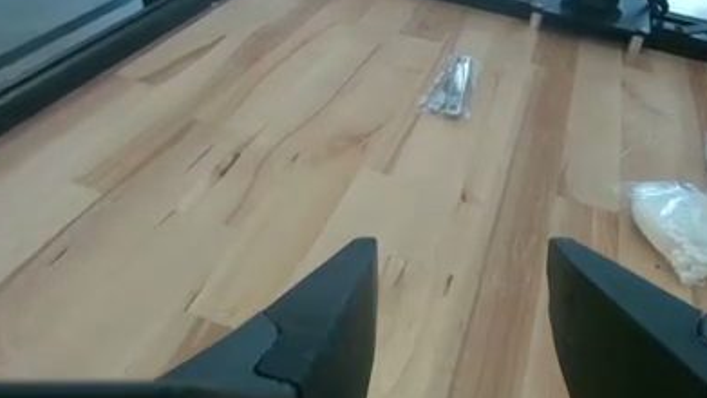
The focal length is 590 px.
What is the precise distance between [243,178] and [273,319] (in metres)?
0.324

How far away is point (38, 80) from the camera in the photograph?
1.429 feet

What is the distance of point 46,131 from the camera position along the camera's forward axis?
41.7 cm

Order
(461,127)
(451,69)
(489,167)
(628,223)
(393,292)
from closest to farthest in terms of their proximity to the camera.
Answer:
(393,292), (628,223), (489,167), (461,127), (451,69)

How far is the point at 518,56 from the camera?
54.5 cm

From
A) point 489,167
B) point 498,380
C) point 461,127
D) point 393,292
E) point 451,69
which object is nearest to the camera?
point 498,380

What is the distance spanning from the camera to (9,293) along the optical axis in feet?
1.029

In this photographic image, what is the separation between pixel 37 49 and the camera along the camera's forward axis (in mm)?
2226

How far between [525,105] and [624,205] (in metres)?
0.130

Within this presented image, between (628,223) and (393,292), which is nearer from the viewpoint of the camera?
(393,292)

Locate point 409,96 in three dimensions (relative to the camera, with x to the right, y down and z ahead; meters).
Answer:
(0.047, -0.085, 0.478)

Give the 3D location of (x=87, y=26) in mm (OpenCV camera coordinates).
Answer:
(-1040, -685, 2382)

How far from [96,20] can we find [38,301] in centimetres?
241.7

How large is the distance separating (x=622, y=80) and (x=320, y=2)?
1.037 ft

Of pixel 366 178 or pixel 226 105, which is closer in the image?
pixel 366 178

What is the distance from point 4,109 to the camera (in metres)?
0.412

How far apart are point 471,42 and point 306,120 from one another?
0.214m

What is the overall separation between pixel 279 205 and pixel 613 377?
30.7 cm

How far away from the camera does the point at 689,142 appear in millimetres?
451

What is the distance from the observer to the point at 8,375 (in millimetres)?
281

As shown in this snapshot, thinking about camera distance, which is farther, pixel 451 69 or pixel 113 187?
pixel 451 69

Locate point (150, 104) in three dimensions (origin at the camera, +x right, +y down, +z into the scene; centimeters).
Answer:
(-14.9, -7.1, 44.9)

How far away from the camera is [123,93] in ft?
1.502
